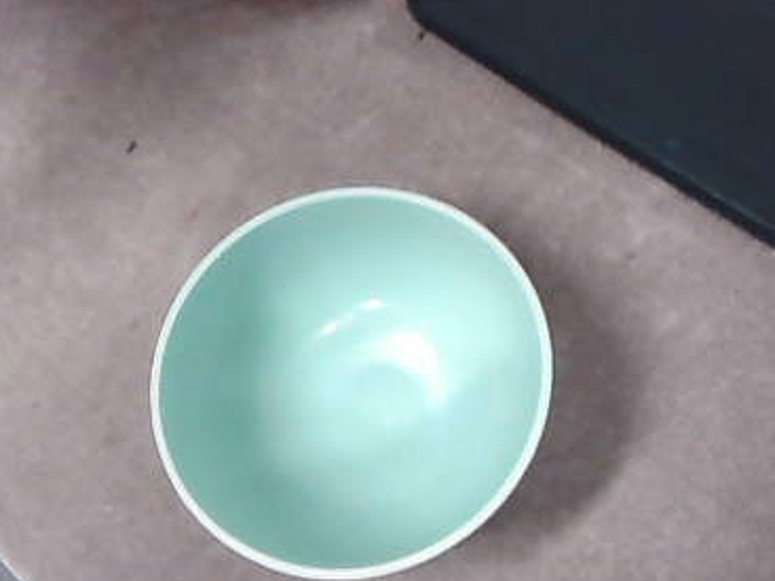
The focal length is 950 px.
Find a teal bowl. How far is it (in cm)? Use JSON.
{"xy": [351, 364], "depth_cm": 33.4}
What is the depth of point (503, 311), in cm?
28.8
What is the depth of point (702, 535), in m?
0.29
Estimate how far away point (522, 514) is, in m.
0.31
